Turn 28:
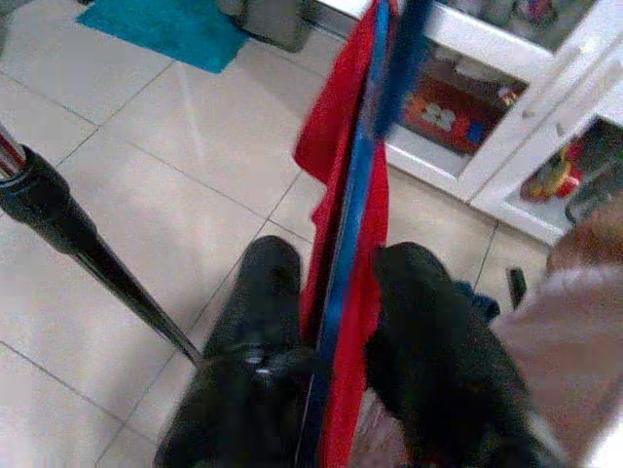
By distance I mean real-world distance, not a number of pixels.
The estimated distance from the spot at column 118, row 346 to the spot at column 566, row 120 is 965 millimetres.
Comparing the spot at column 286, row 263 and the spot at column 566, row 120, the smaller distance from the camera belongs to the spot at column 286, row 263.
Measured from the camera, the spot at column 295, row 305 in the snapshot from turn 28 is 74 millimetres away.
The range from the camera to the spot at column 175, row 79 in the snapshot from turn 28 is 1132 millimetres.
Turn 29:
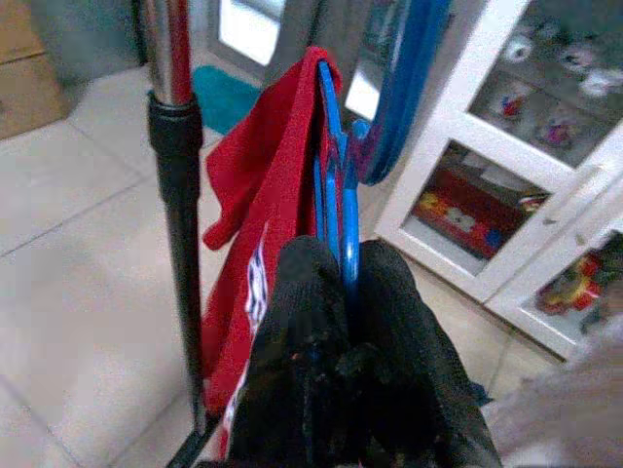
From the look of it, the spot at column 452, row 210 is 1099 millimetres from the camera.
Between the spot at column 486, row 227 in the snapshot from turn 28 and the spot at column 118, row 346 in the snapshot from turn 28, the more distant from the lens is the spot at column 486, row 227 in the snapshot from turn 28.
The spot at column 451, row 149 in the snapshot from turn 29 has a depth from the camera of 898 millimetres.
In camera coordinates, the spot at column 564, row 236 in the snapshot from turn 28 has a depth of 297 millimetres.
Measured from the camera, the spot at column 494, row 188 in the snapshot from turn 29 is 886 millimetres away.
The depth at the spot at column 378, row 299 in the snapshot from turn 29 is 70 millimetres.
